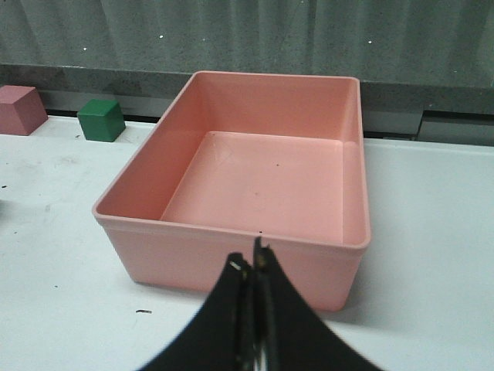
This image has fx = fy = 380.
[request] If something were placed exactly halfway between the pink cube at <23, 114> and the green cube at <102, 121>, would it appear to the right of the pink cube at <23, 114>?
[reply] Yes.
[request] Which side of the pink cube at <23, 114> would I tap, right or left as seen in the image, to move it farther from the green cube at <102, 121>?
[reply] Right.
